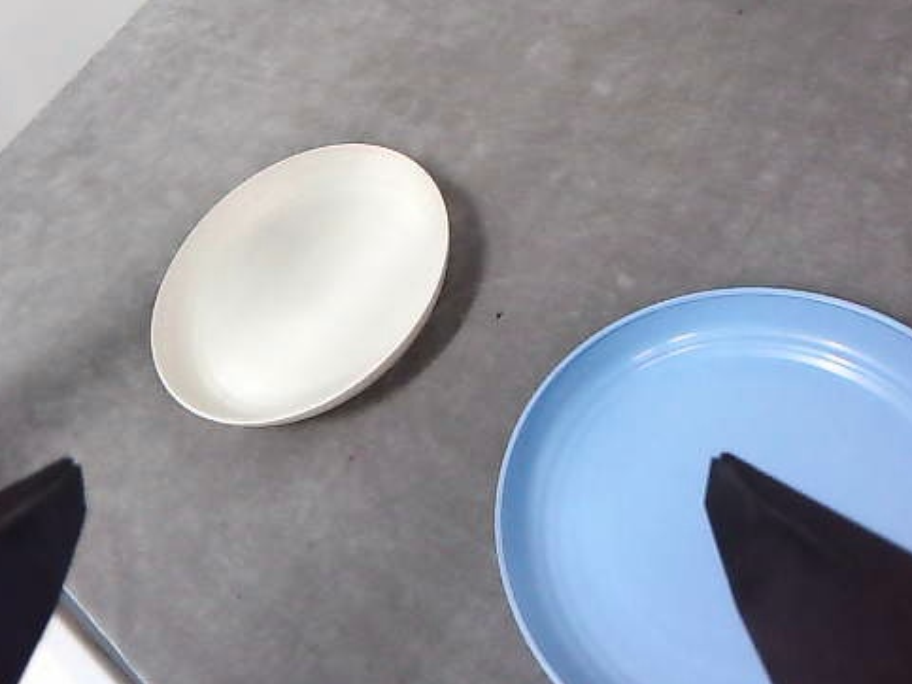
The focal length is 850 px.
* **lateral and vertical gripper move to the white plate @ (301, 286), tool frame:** 58 millimeters left, then 124 millimeters down.
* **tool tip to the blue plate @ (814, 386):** 301 millimeters.
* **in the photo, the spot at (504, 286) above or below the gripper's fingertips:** Above.
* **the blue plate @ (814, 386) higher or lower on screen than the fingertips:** Higher.
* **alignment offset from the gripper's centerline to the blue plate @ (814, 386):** 179 millimeters right, then 103 millimeters down.
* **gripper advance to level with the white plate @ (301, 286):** 389 millimeters.
